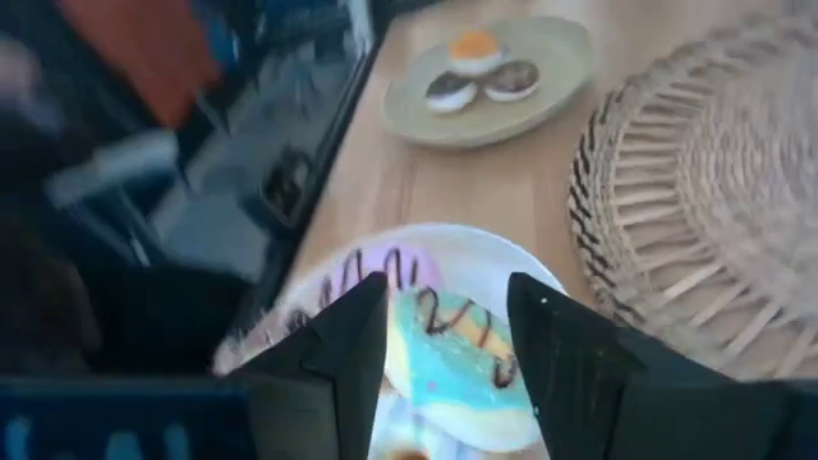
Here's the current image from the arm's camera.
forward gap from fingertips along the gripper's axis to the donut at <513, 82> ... 0.284 metres
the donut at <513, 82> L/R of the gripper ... right
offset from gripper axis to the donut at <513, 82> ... 0.083 metres to the right and 0.050 metres up
